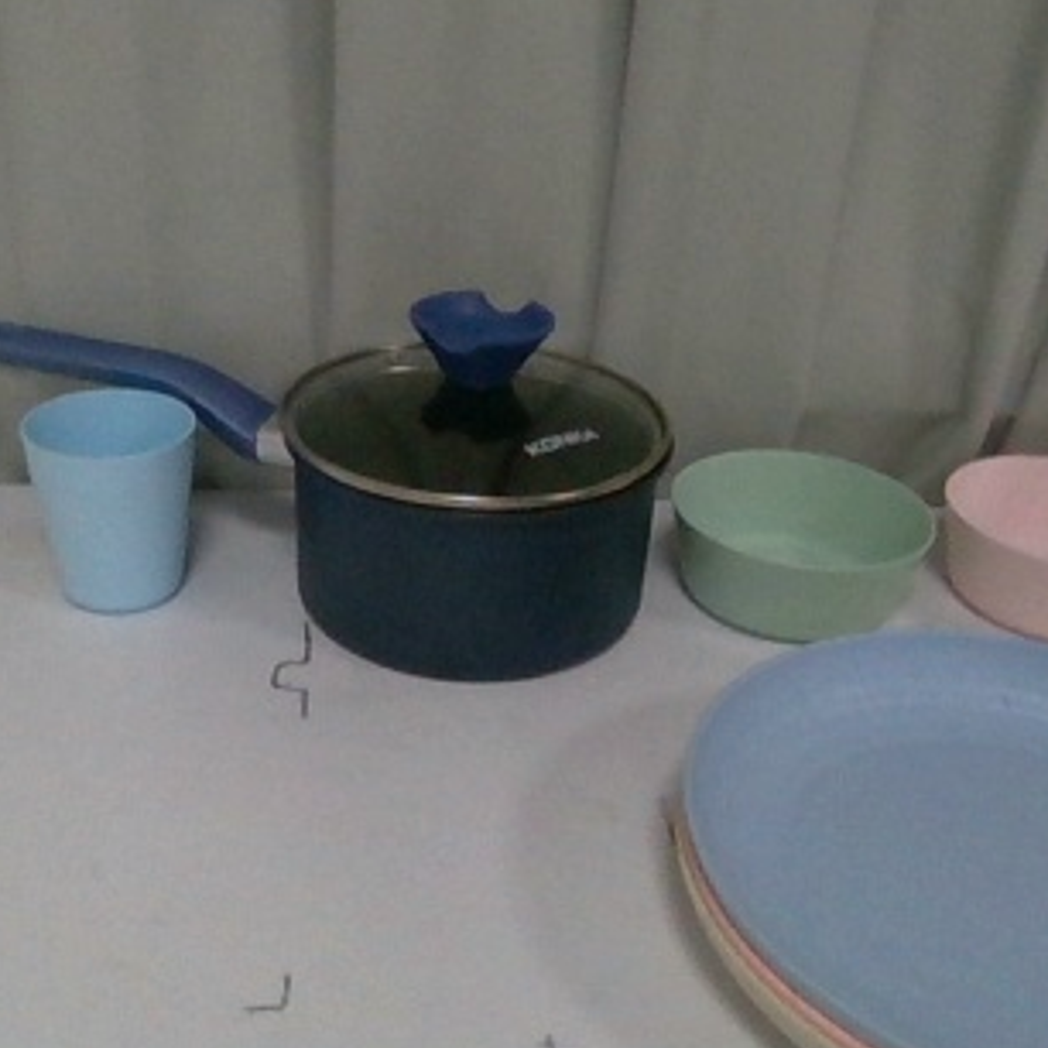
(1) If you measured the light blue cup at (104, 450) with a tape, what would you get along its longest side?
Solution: About 10.3 cm.
